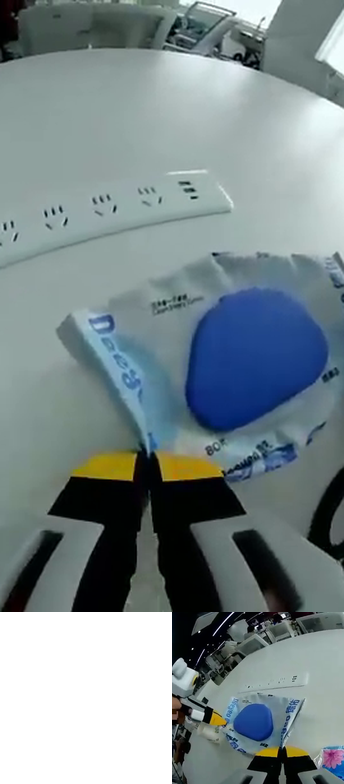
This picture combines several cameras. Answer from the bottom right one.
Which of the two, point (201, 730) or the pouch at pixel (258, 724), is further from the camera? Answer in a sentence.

It's point (201, 730).

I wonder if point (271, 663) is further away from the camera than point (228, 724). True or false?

true

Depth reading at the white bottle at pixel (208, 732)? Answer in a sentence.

That's 0.253 metres.

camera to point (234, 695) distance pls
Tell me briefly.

Close to 0.465 metres.

